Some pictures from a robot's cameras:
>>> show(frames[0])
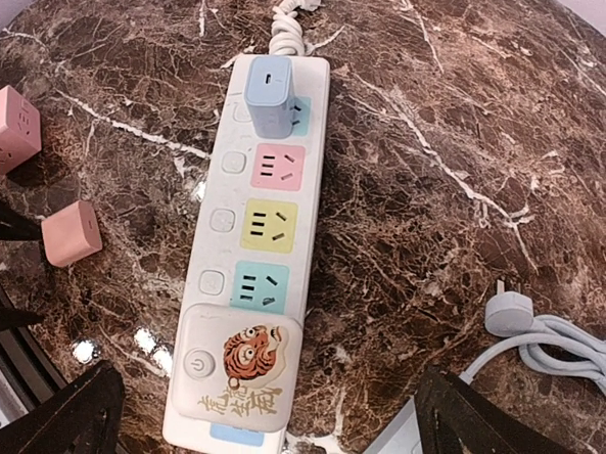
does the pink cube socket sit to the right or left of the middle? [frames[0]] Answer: left
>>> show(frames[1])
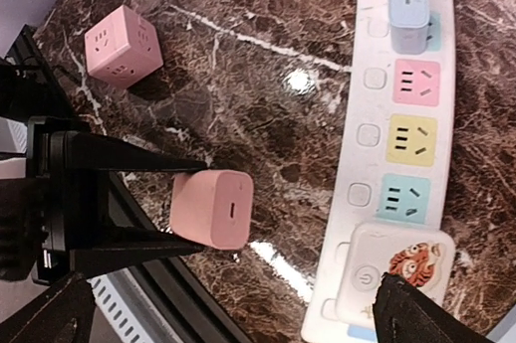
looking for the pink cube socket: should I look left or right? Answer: left
